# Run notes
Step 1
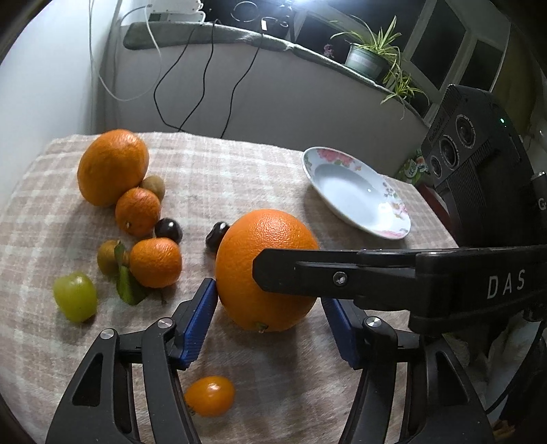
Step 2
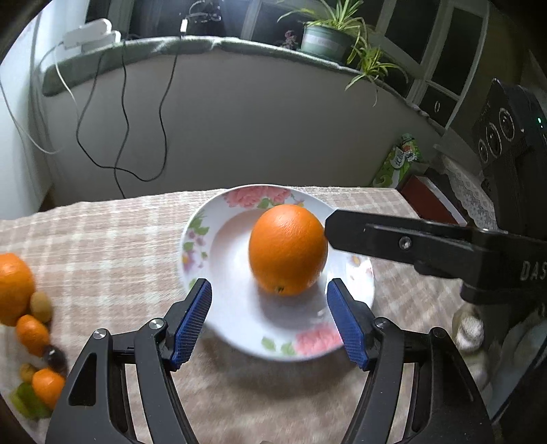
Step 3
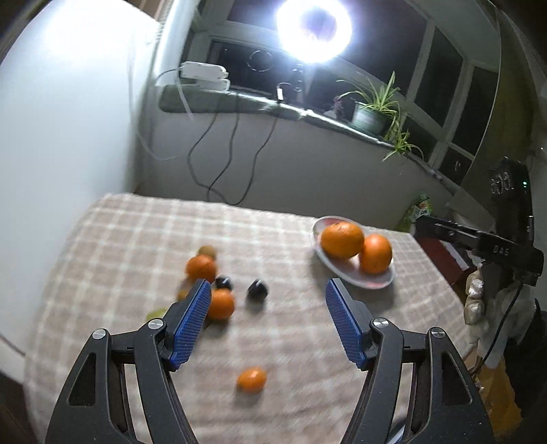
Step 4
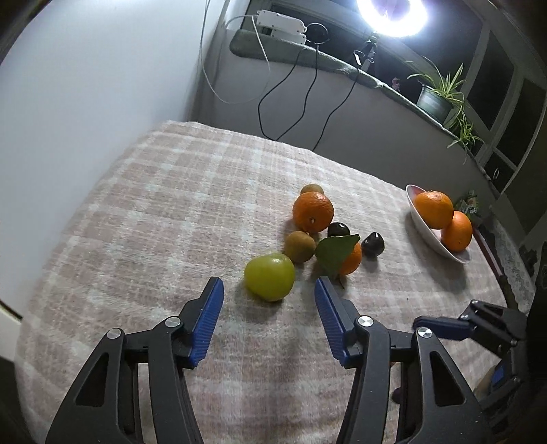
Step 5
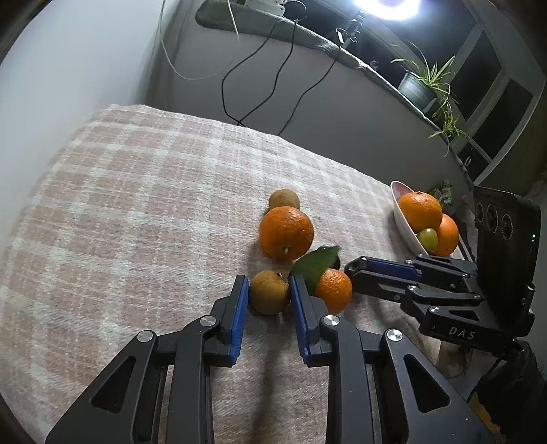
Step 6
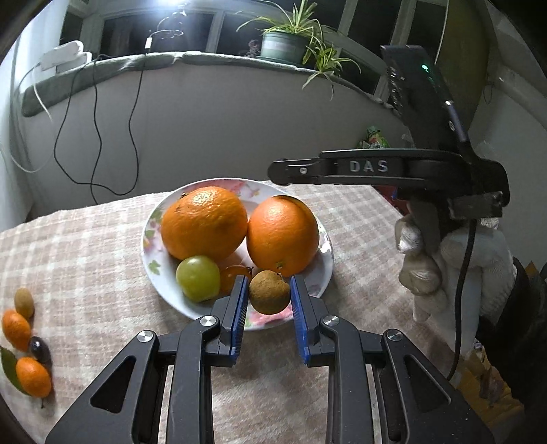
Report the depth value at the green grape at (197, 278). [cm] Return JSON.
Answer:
{"result_cm": 13.0}
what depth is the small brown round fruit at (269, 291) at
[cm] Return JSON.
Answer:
{"result_cm": 11.2}
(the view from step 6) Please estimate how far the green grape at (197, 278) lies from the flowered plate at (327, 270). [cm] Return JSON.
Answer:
{"result_cm": 10.9}
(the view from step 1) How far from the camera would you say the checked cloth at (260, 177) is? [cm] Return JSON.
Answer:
{"result_cm": 25.4}
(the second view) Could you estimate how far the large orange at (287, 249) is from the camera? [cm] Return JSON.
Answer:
{"result_cm": 14.1}
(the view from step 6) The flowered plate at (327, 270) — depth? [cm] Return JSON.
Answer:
{"result_cm": 17.8}
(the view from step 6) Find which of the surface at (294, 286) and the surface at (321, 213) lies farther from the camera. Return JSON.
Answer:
{"result": "surface at (321, 213)"}
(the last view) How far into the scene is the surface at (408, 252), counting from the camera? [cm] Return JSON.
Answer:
{"result_cm": 12.6}
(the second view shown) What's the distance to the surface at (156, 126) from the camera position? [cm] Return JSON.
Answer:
{"result_cm": 38.9}
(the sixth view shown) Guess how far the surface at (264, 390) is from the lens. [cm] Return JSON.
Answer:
{"result_cm": 12.0}
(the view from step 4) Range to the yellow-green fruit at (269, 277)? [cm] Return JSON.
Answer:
{"result_cm": 13.0}
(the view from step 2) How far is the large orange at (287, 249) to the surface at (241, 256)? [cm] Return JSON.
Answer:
{"result_cm": 6.8}
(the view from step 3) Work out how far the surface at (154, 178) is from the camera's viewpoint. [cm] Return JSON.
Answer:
{"result_cm": 59.5}
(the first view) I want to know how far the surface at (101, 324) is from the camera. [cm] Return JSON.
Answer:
{"result_cm": 9.3}
